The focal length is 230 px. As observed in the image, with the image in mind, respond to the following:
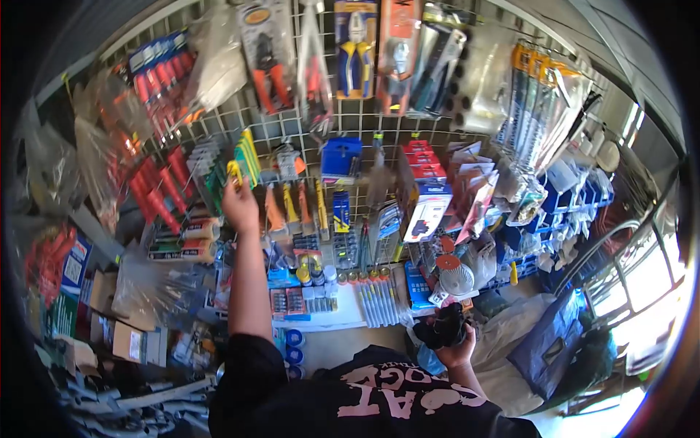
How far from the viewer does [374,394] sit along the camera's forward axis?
9.91 inches

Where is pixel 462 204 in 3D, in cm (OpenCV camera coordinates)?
(32.3, -2.7, 59.1)

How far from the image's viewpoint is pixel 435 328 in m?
0.479

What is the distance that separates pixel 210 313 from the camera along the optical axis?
3.100 ft

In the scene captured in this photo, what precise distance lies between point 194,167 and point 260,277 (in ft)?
1.031

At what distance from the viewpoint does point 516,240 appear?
0.901m

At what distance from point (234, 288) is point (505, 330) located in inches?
59.43

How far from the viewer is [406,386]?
0.290 m

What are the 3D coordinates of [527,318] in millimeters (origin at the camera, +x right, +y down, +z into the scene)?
(1157, 681, 1003)

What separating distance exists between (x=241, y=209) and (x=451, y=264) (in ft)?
2.721

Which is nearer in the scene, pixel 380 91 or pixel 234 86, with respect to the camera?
pixel 234 86

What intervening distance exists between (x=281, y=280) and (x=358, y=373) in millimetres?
830

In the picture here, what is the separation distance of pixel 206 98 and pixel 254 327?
1.437ft

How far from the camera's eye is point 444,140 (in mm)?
634

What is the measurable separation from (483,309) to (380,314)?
0.799 metres

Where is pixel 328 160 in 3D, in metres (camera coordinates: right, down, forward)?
(-0.059, -0.142, 0.589)

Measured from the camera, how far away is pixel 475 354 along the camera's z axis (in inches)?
42.74

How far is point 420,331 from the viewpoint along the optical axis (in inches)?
19.38

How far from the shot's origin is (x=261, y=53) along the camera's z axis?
0.316m
